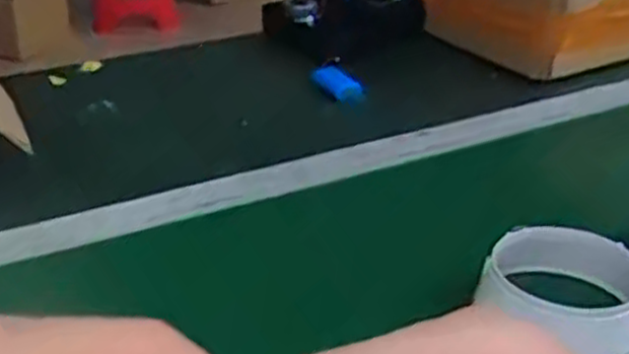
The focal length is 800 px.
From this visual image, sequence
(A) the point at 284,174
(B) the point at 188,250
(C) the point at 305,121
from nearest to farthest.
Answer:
(A) the point at 284,174 → (C) the point at 305,121 → (B) the point at 188,250

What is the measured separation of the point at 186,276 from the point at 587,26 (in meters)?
0.650

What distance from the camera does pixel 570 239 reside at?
0.656 meters

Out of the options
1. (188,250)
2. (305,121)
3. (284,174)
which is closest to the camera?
(284,174)

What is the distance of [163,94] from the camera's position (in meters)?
1.040

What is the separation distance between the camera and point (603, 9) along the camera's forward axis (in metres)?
1.121

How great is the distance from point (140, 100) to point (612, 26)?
2.101 feet

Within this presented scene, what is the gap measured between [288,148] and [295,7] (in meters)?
0.299

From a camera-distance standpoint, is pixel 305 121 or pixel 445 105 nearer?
pixel 305 121

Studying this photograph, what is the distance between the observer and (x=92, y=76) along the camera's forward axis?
1056mm

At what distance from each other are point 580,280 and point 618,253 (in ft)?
0.151

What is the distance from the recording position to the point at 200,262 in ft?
3.552

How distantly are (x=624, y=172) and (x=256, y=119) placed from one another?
0.513 metres

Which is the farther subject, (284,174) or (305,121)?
(305,121)

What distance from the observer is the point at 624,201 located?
3.731 ft

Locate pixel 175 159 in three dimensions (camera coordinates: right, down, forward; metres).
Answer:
(-0.185, -0.023, 1.052)

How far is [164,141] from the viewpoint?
3.452 ft

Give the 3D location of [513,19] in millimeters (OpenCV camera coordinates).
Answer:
(246, -194, 1054)

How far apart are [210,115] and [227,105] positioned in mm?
27

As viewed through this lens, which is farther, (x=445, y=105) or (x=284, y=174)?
(x=445, y=105)

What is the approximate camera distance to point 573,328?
59.8cm

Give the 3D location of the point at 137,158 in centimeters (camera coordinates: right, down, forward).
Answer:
(-23.9, -2.5, 106.7)

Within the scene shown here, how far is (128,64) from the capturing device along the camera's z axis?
105.1 centimetres
